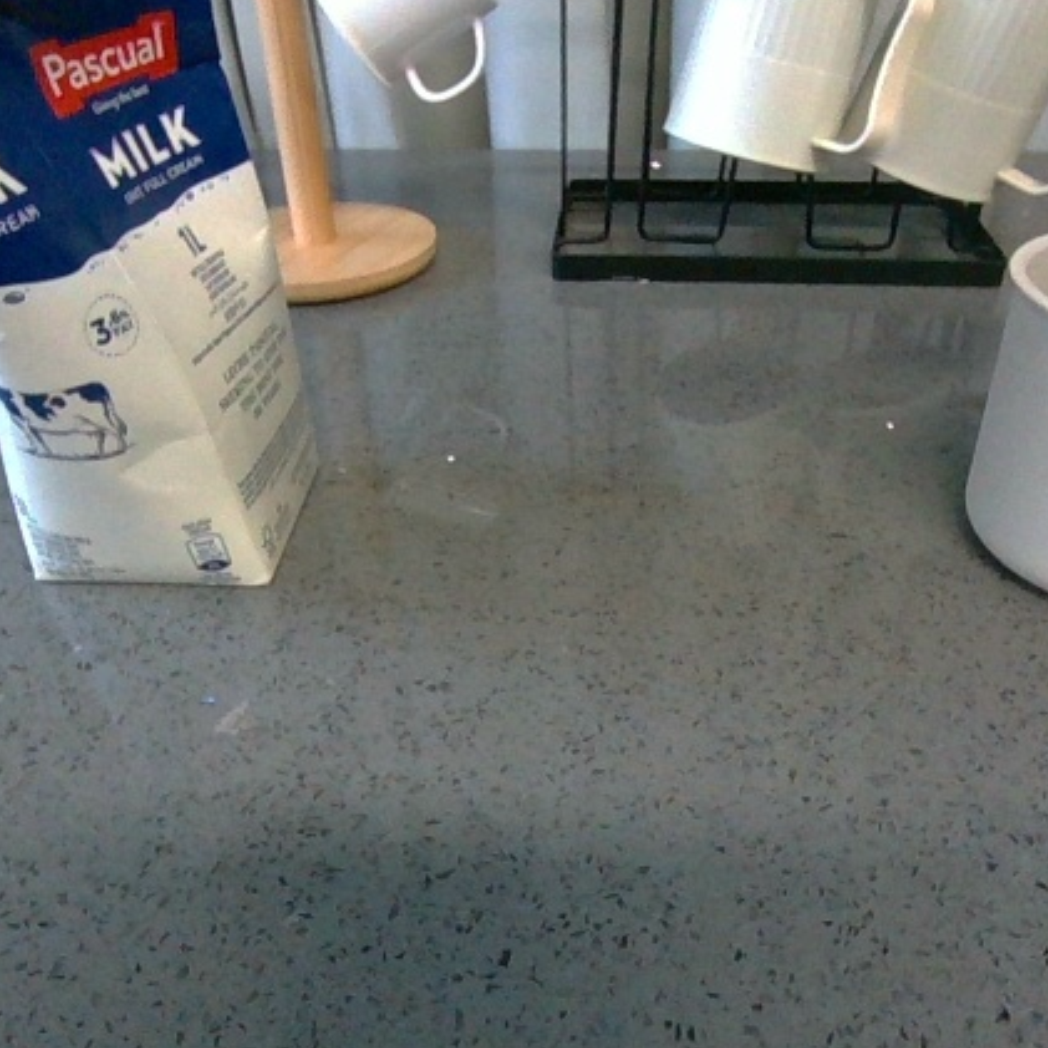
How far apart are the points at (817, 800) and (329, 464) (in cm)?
20.9
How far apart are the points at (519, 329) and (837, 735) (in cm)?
27.5
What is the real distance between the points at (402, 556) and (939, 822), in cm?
17.4
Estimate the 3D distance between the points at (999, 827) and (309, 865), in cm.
15.8
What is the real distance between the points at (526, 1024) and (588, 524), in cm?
16.8
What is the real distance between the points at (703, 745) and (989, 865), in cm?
6.9
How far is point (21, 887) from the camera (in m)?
0.215
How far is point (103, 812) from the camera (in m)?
0.231
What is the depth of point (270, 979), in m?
0.197
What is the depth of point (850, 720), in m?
0.254
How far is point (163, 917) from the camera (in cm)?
20.9
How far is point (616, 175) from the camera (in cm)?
52.8
